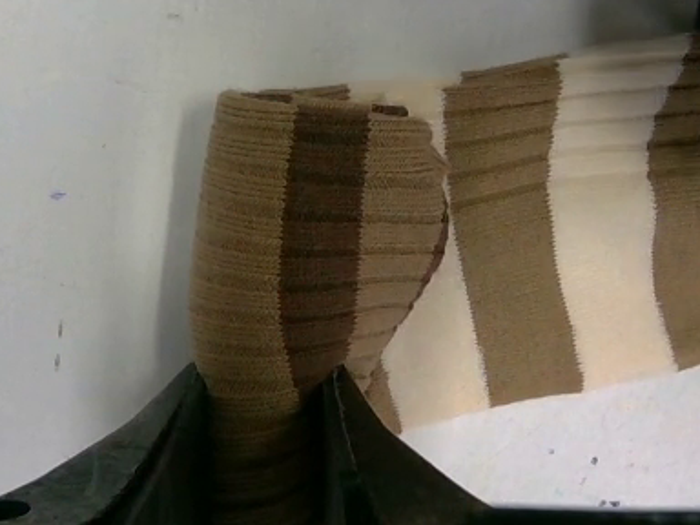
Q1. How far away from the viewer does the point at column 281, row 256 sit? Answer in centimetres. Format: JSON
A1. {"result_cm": 12.5}

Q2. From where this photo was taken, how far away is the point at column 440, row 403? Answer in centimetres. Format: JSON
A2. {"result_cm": 16.9}

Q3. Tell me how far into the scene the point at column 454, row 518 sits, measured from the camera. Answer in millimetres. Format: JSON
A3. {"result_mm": 73}

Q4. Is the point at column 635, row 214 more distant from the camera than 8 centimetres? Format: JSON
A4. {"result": true}

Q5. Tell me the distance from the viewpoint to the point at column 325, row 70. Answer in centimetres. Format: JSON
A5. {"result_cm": 14.5}

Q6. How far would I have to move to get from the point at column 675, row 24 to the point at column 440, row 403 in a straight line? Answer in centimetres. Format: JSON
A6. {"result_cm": 9.7}

